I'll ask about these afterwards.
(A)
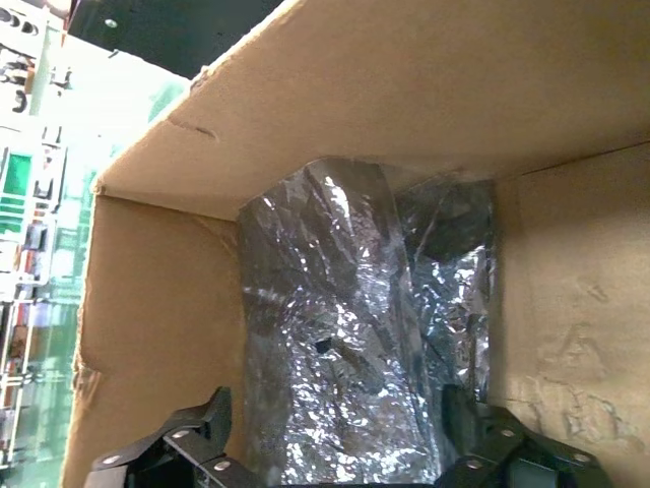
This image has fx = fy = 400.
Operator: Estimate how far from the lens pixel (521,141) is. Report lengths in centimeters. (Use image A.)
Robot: 17.3 centimeters
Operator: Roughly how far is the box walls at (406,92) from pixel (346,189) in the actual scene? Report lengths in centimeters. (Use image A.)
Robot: 6.4 centimeters
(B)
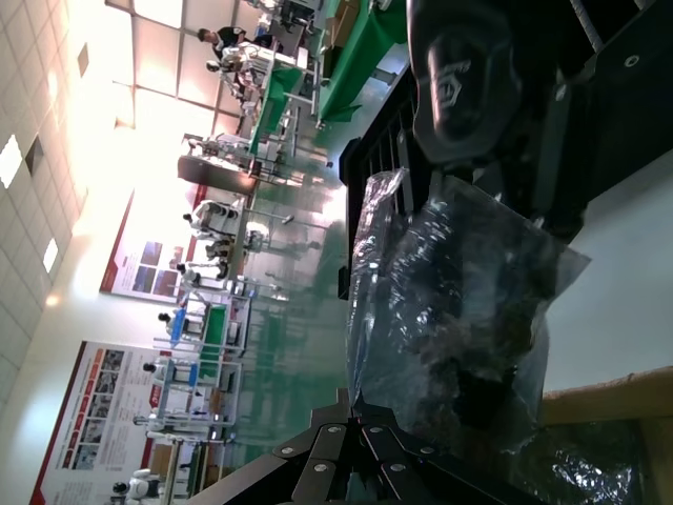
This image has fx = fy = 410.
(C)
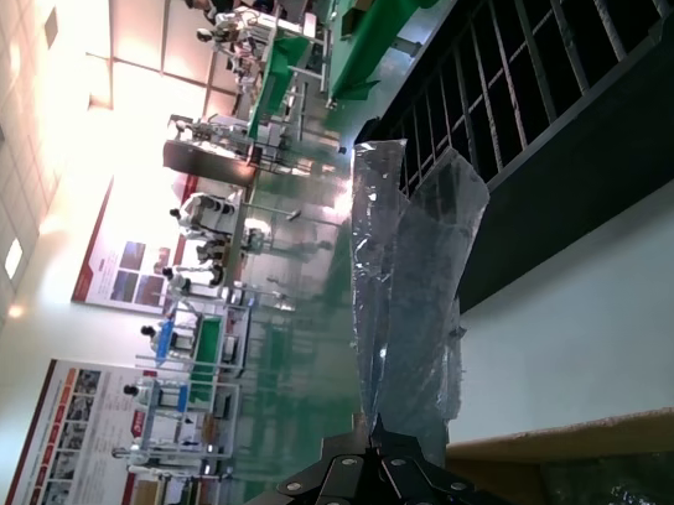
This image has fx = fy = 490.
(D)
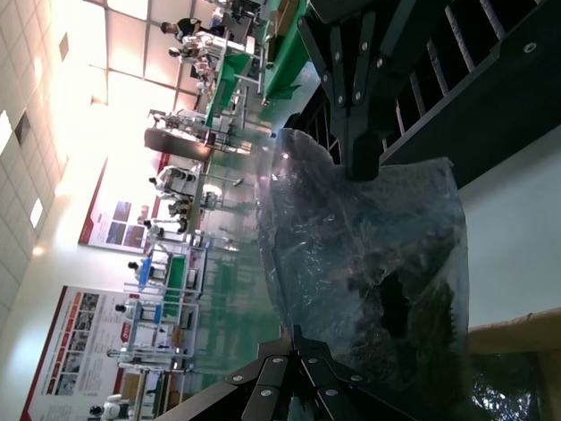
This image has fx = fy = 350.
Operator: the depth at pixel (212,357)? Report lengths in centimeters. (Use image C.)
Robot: 647.6 centimeters
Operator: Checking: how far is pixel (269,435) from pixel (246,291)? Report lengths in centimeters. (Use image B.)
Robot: 339.8 centimeters
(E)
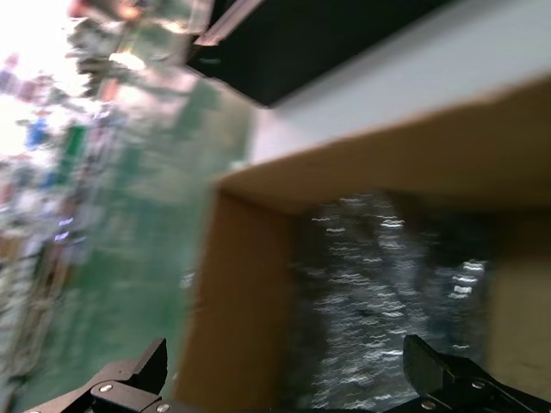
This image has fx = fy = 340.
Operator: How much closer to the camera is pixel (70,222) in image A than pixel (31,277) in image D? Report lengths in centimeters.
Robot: 180.9 centimeters
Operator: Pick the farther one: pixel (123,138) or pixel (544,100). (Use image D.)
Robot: pixel (123,138)
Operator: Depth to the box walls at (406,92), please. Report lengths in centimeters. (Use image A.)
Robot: 13.6 centimeters
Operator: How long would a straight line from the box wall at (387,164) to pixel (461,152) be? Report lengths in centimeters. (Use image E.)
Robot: 4.0 centimeters
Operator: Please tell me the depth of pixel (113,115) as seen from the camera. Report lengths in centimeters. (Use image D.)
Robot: 844.3 centimeters
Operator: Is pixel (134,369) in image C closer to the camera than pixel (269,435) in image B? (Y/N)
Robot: N
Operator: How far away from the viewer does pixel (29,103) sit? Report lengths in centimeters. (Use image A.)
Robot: 376.1 centimeters
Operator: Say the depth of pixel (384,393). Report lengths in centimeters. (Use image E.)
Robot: 24.2 centimeters
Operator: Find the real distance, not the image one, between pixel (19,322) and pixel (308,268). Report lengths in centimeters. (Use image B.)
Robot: 485.1 centimeters
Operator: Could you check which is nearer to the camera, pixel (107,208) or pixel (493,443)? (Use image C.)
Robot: pixel (493,443)
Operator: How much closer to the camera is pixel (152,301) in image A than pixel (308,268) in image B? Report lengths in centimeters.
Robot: 427.8 centimeters
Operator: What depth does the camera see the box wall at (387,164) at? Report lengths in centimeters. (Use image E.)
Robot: 20.3 centimeters
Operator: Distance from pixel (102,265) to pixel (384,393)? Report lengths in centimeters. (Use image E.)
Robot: 477.4 centimeters
